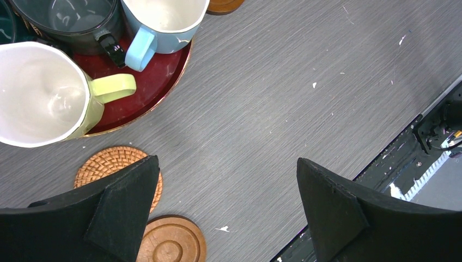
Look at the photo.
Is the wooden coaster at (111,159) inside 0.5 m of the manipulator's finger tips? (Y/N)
Y.

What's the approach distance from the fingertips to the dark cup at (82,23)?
Roughly 0.20 m ahead of the tips.

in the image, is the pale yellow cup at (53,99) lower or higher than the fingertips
In the image, the pale yellow cup at (53,99) appears higher than the fingertips.

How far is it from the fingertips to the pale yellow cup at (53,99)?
Distance is 0.25 m.

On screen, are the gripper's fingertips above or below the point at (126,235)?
In the image, the gripper's fingertips are above the point at (126,235).

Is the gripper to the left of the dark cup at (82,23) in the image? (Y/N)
N.

